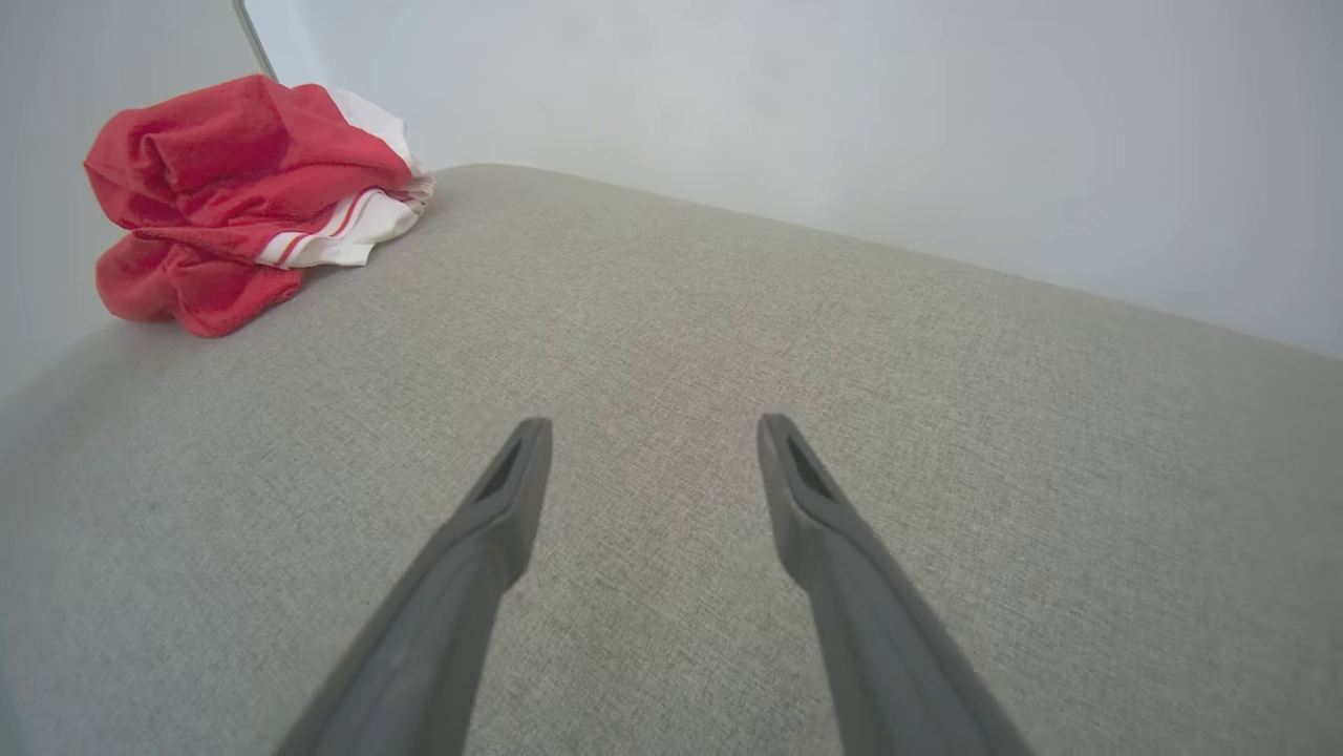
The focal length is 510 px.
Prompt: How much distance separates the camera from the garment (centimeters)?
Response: 34.6

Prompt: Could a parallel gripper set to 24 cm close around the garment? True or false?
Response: true

